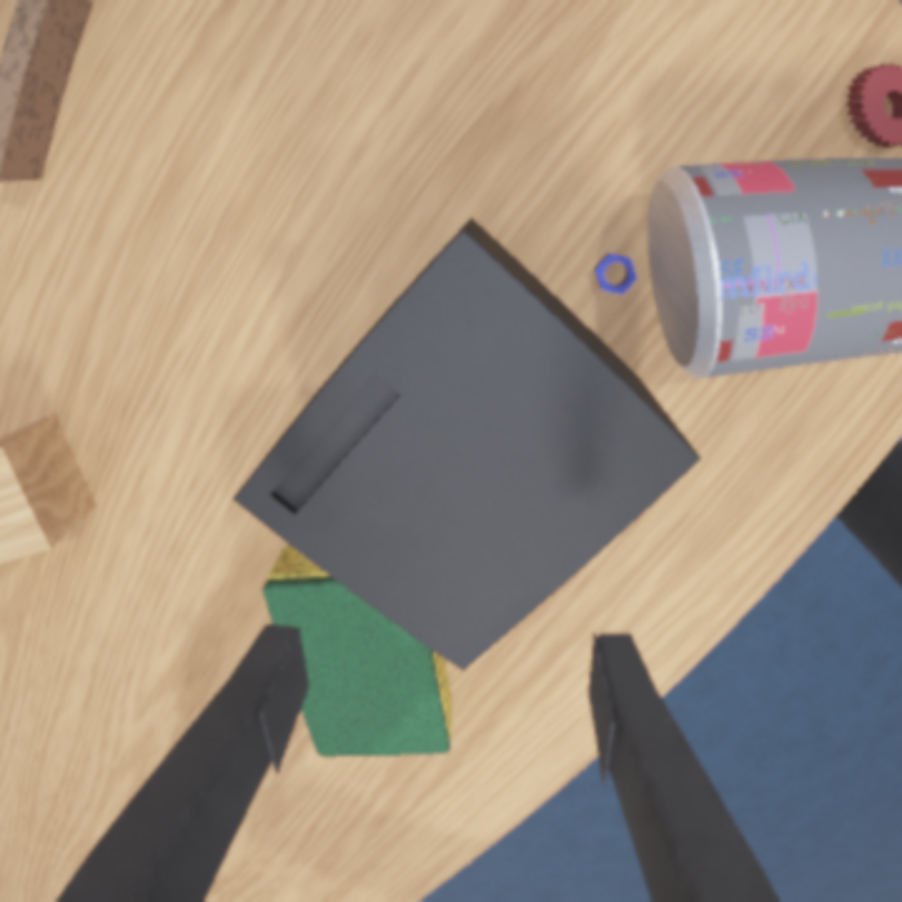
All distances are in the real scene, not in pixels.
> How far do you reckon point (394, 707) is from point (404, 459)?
~137 mm
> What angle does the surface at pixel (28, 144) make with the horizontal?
~90°
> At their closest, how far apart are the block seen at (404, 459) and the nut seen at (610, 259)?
~13 mm
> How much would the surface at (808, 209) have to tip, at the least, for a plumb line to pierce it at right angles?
~35°
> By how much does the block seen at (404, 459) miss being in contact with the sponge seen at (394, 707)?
~10 mm
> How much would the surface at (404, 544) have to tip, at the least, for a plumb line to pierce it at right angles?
~0°
